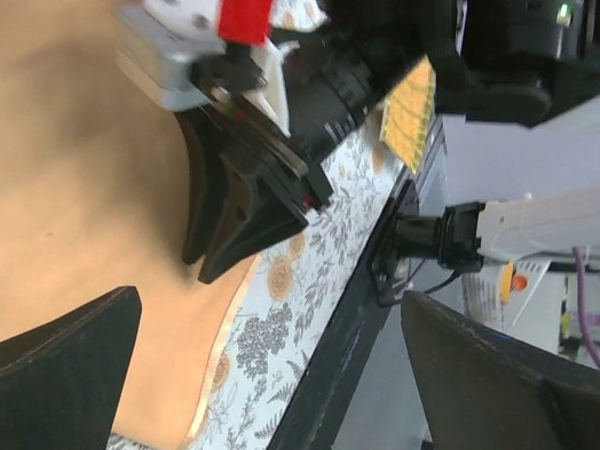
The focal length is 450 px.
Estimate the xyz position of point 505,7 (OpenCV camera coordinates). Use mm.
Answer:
(96, -101, 218)

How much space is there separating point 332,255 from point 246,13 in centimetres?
36.6

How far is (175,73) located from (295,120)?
84 millimetres

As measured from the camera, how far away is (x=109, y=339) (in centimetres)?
12.0

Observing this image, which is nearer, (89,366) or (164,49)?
(89,366)

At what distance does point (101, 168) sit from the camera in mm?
249

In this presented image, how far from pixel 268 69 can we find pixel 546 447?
0.515 feet

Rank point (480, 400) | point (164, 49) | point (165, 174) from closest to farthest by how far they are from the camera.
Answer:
1. point (480, 400)
2. point (164, 49)
3. point (165, 174)

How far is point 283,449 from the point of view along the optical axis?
0.426 meters

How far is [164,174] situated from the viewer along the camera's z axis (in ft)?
0.947

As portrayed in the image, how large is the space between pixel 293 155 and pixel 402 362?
1.949 feet

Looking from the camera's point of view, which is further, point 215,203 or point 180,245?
point 180,245

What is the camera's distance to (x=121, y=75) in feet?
0.849

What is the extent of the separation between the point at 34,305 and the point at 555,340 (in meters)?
2.957

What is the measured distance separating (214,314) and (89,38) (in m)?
0.198

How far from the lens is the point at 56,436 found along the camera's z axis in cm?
9.0

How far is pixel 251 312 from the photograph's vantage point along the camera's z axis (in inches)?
14.76

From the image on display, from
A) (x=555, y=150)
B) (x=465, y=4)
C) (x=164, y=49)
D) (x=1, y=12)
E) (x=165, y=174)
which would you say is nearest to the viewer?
(x=164, y=49)

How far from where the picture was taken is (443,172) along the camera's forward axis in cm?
87.6

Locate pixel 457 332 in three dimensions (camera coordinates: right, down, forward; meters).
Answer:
(0.037, 0.025, 0.107)

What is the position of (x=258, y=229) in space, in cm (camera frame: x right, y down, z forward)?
(-2.6, 0.3, 28.1)

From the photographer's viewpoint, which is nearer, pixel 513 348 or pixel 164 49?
pixel 513 348

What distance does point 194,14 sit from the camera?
0.172m
